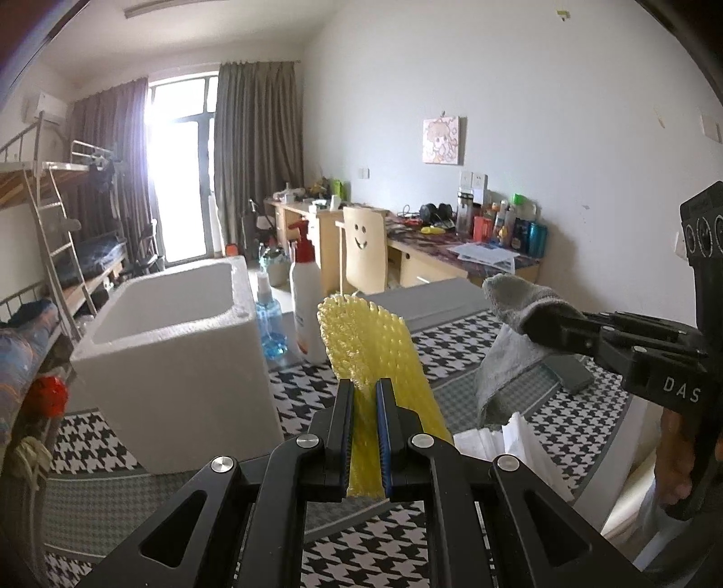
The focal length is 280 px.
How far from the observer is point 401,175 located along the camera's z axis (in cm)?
175.0

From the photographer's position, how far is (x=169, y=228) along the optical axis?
2.873 m

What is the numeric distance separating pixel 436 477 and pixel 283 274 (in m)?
2.623

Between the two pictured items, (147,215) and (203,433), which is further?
(147,215)

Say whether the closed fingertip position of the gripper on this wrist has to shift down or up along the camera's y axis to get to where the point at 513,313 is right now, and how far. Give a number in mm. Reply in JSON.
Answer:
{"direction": "up", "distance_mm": 36}

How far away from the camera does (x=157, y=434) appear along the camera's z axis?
0.597 feet

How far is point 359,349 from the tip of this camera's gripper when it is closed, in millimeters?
19

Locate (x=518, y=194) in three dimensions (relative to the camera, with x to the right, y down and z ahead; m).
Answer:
(0.712, -0.554, 1.052)

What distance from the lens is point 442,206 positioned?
133.4 centimetres

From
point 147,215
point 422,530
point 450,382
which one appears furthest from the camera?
point 147,215

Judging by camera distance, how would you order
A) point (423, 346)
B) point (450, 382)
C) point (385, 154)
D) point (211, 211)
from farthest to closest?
1. point (211, 211)
2. point (385, 154)
3. point (423, 346)
4. point (450, 382)

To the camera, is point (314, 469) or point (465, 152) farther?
point (465, 152)

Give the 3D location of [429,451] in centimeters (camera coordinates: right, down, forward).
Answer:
(2.0, 4.2, 7.7)

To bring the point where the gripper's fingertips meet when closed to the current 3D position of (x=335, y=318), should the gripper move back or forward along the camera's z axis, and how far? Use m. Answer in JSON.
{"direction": "forward", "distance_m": 0.025}

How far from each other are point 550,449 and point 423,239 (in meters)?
0.984

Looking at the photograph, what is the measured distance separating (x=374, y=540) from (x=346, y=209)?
131.7 centimetres

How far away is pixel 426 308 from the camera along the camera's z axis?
21.96 inches

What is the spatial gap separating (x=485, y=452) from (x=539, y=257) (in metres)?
1.095

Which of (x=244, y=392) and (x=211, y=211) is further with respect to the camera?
(x=211, y=211)

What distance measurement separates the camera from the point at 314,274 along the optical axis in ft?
1.132

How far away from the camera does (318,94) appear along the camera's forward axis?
2457mm

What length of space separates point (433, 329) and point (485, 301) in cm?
20.0

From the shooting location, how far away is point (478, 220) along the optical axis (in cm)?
114.6

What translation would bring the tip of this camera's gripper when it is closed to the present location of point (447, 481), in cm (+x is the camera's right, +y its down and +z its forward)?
(2.3, 1.0, -6.7)

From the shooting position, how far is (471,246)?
1.052 meters

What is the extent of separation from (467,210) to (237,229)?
293.4cm

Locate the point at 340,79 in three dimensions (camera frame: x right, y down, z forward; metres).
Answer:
(-0.230, -2.338, 2.022)
